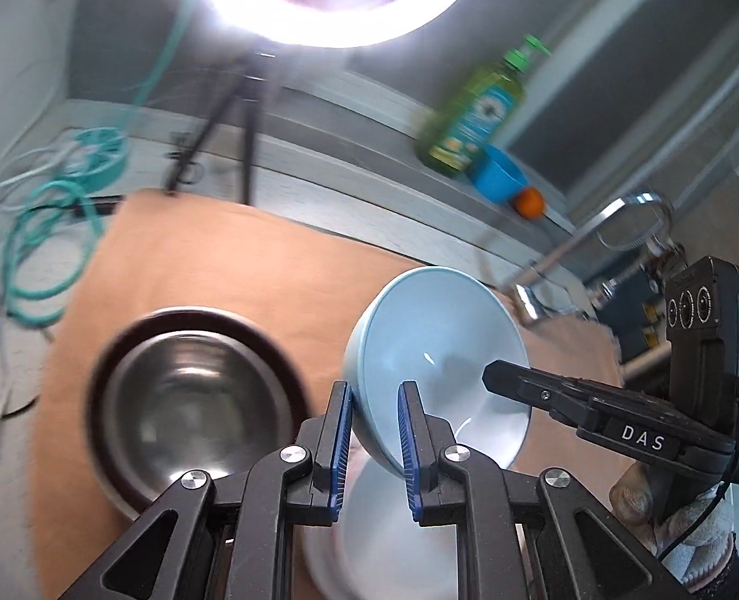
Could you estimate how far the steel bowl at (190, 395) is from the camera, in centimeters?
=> Approximately 18.1 centimeters.
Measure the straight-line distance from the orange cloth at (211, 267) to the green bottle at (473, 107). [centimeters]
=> Approximately 40.5 centimeters.
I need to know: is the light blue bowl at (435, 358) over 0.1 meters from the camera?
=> Yes.
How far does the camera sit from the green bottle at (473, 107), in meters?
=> Approximately 0.400 meters.
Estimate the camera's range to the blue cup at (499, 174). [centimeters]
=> Approximately 50.2 centimeters.
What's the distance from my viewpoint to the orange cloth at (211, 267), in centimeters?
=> Approximately 28.1 centimeters.
